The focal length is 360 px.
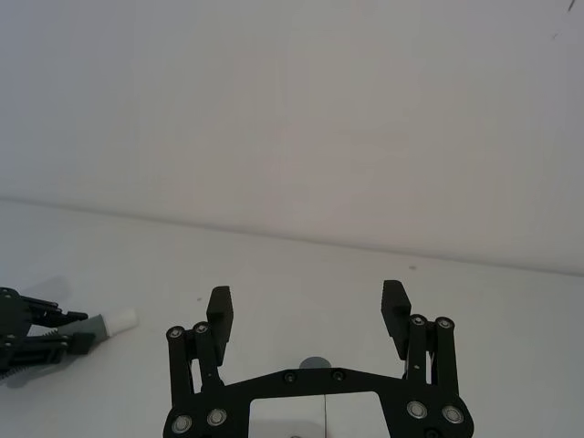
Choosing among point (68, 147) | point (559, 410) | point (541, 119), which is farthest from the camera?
point (68, 147)

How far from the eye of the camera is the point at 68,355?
0.32 m

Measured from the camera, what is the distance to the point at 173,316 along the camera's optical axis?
0.36 metres

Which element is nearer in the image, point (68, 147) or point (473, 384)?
point (473, 384)

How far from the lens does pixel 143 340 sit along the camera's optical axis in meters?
0.34

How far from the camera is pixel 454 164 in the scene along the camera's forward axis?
17.69 inches

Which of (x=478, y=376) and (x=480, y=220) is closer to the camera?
(x=478, y=376)

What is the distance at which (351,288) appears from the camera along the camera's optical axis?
15.81 inches

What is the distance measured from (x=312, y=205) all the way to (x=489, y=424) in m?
0.33

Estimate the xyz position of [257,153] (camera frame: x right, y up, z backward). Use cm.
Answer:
(-5.1, 9.2, -50.6)

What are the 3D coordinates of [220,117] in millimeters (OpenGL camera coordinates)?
(-100, 139, -490)

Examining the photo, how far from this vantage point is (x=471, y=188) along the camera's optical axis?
0.46 metres

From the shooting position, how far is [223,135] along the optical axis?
0.50 metres

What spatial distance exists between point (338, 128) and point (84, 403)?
15.42 inches

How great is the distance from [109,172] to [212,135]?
19.6 centimetres

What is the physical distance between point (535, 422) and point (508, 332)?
0.293 feet

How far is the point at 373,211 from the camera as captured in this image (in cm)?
51.1

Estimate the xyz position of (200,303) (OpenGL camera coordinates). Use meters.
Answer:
(-0.099, -0.089, -0.379)

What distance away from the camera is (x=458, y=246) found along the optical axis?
0.51 metres

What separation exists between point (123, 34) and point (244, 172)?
0.772 ft

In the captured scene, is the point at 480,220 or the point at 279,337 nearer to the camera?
the point at 279,337

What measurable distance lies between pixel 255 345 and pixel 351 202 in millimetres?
259

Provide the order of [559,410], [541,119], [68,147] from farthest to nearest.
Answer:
1. [68,147]
2. [541,119]
3. [559,410]
